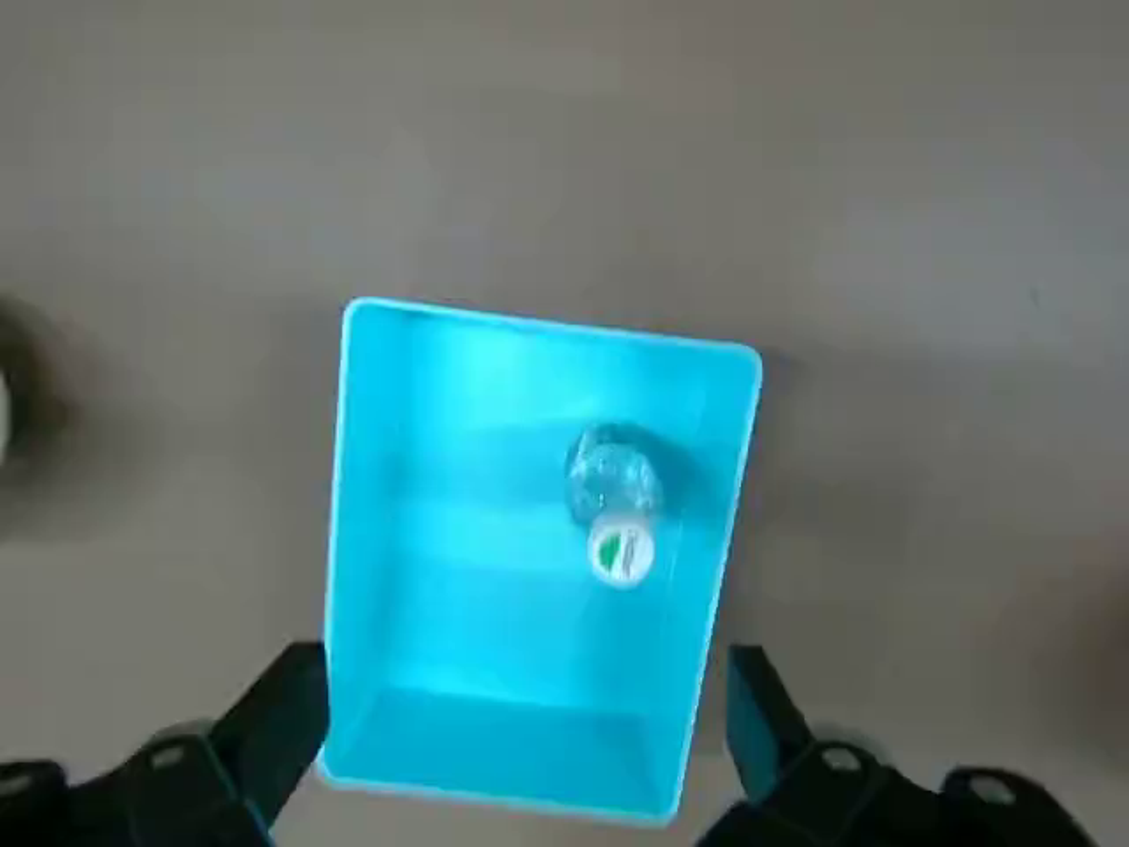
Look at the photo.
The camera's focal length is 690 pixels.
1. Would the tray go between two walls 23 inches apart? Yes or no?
yes
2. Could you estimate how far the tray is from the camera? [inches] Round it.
19 inches
